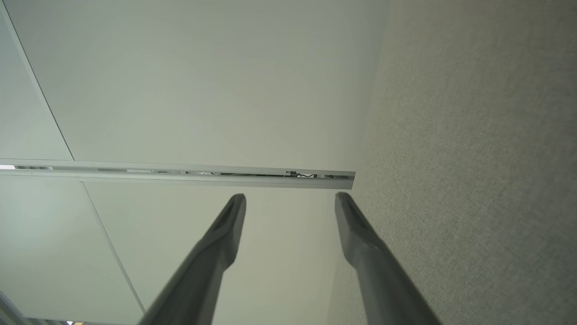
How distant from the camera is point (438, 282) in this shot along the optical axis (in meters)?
0.188

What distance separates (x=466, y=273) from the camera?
0.532 ft

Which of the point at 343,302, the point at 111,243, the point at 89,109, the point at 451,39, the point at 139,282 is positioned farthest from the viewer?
the point at 139,282

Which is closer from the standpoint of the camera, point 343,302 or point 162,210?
point 343,302

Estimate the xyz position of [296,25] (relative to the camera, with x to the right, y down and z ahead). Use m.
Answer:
(0.019, -0.312, 0.438)

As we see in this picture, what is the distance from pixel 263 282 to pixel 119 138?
64.0 cm

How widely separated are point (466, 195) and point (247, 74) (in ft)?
1.535

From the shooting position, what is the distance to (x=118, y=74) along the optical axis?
48.4 cm

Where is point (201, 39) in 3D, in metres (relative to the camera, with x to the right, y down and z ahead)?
(-0.180, -0.296, 0.459)

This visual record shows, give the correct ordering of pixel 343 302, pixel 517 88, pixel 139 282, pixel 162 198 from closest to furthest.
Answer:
1. pixel 517 88
2. pixel 343 302
3. pixel 162 198
4. pixel 139 282

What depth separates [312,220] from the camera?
0.687 m

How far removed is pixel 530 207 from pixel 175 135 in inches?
24.57

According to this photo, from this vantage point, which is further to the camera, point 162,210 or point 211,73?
point 162,210

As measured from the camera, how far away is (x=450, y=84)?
188mm

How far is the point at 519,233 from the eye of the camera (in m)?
0.127

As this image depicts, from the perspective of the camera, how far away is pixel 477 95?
160mm

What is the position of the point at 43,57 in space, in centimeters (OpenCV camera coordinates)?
(-53.9, -27.5, 46.0)

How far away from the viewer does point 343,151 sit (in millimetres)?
598

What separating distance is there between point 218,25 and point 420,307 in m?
0.552

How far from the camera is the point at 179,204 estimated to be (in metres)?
0.663

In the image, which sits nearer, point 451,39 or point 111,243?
point 451,39

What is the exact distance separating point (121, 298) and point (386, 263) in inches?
43.88

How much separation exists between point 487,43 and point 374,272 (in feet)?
0.631
